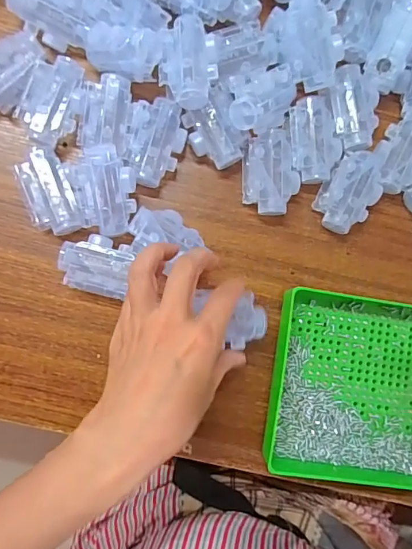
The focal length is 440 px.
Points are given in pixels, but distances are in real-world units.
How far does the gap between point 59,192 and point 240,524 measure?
1.055 ft

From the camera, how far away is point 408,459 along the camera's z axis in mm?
370

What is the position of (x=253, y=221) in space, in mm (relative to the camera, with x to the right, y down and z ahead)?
(42, -47, 383)

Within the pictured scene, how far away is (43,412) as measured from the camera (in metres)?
0.365

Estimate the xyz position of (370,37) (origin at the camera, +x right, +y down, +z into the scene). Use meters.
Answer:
(0.139, -0.200, 0.367)

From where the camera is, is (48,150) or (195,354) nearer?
(195,354)

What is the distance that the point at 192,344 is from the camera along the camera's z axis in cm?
26.6

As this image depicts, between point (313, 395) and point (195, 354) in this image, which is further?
point (313, 395)

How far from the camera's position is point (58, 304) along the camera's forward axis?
0.369 meters

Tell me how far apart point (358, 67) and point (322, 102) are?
4.9 cm

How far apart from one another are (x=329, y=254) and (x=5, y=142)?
29.5 centimetres

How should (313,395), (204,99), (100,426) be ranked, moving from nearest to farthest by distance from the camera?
(100,426) → (204,99) → (313,395)

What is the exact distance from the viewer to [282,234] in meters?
0.388

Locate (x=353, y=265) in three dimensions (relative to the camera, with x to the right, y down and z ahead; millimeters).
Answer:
(132, -9, 391)

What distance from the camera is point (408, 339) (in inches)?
14.91

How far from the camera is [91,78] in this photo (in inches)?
14.34

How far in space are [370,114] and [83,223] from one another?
0.260 metres

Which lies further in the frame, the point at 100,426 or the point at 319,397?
the point at 319,397

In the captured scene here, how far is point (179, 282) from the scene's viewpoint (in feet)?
0.919

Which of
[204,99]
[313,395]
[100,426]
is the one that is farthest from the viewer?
[313,395]

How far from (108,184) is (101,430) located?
17.9cm

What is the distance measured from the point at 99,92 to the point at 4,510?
0.975 ft

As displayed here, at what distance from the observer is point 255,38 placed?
364mm
